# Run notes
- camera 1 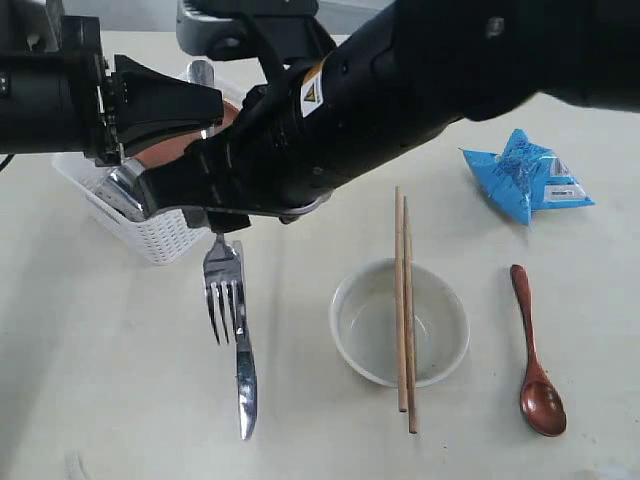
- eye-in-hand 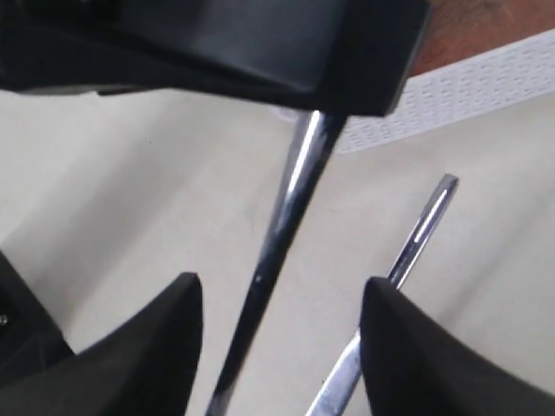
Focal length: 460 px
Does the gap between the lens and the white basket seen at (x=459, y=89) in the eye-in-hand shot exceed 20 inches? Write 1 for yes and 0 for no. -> 0
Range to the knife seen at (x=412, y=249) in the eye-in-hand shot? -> About 11.7 inches
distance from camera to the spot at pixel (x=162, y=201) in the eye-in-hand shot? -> About 14.7 inches
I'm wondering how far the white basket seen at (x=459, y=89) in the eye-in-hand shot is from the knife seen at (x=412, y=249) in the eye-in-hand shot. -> About 4.0 inches
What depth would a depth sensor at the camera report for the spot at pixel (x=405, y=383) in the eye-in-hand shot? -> About 3.4 inches
